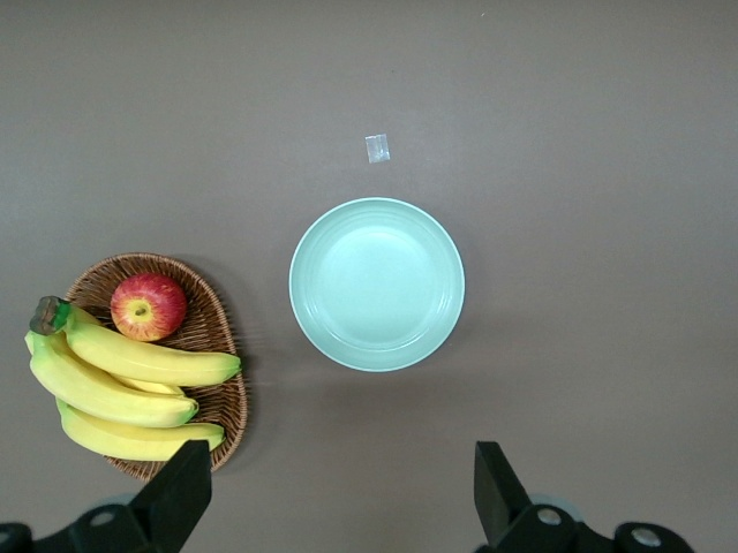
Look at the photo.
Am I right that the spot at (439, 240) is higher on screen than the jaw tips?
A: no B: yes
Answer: B
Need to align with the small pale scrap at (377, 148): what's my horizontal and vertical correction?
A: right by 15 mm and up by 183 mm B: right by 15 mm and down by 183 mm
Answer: A
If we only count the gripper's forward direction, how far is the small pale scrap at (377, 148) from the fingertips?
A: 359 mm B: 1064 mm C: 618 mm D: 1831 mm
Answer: A
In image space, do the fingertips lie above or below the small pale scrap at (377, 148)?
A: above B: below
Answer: B
